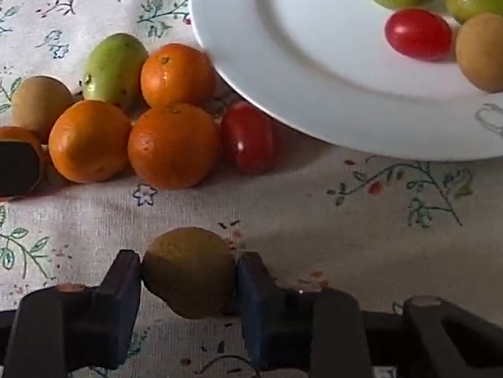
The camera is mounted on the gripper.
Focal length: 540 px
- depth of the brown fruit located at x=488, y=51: 16.8cm
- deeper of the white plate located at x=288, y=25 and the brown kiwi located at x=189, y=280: the white plate
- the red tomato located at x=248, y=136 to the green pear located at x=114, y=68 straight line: 6.4cm
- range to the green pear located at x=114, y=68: 21.4cm
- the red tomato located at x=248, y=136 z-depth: 18.3cm
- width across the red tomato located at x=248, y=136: 2.0cm
